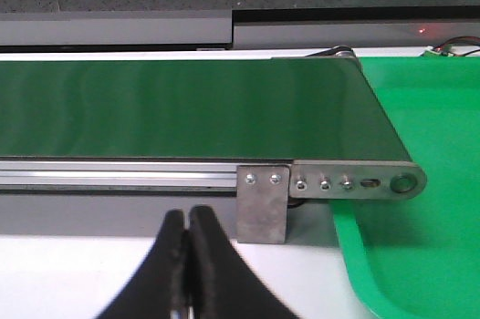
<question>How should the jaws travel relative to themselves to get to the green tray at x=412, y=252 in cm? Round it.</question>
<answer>15 cm to the right, 12 cm down, 15 cm forward</answer>
